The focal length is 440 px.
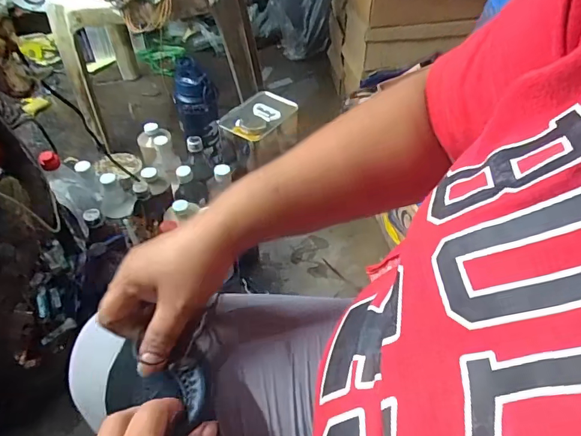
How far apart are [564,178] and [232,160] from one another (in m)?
0.889

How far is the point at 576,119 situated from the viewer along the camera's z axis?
174mm

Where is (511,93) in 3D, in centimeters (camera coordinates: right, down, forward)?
(10.4, -5.8, 20.2)

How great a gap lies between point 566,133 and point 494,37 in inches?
4.44

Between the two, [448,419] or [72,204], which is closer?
[448,419]

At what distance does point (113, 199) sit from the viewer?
88.1 cm

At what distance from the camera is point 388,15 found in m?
0.971

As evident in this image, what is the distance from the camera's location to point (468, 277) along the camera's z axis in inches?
6.90

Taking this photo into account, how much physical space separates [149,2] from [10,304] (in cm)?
59.6

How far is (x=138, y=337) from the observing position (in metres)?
0.336

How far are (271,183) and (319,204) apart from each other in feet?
0.131

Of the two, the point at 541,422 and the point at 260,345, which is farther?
the point at 260,345

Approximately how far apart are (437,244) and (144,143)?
2.971ft

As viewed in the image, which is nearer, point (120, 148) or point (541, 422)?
point (541, 422)

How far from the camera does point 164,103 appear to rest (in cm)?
132.3

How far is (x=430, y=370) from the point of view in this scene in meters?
0.176

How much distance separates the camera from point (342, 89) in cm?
128.4

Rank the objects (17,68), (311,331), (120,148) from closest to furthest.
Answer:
1. (311,331)
2. (17,68)
3. (120,148)

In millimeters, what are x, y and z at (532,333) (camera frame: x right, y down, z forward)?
(85, 41, 151)

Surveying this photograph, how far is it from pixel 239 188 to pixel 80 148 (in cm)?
105.1

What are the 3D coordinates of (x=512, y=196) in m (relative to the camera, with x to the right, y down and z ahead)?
(0.088, -0.008, 0.170)

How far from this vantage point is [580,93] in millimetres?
174

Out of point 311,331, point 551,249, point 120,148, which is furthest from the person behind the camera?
point 120,148
